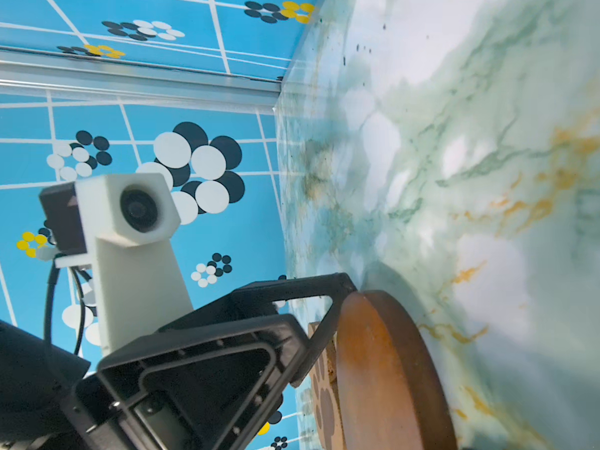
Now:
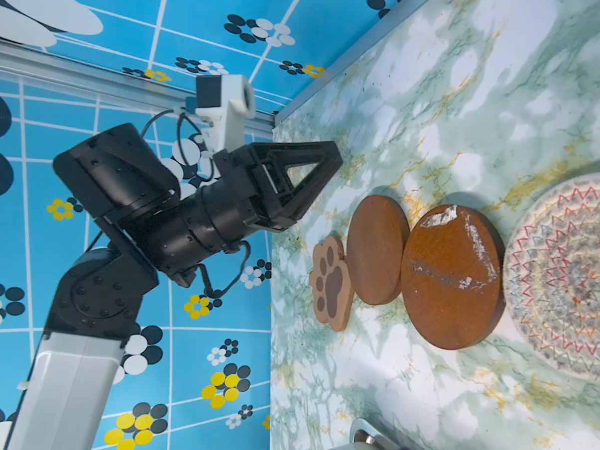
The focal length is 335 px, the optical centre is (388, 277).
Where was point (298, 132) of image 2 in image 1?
[288, 123]
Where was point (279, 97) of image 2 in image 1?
[272, 58]
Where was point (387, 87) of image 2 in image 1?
[381, 62]
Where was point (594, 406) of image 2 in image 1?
out of view
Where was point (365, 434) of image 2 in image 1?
out of view
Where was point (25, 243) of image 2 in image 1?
[2, 289]
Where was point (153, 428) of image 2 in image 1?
out of view
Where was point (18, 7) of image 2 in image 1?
out of view
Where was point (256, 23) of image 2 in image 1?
out of view
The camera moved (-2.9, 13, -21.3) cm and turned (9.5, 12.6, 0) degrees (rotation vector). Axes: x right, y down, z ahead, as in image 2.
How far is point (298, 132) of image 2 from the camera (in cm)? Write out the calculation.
In image 1: (288, 123)
Lens distortion: small, but non-square pixels can throw off triangulation
Estimated depth ≈ 54.7 cm
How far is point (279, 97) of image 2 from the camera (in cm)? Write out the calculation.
In image 1: (272, 58)
Lens distortion: small, but non-square pixels can throw off triangulation
Estimated depth ≈ 61.7 cm
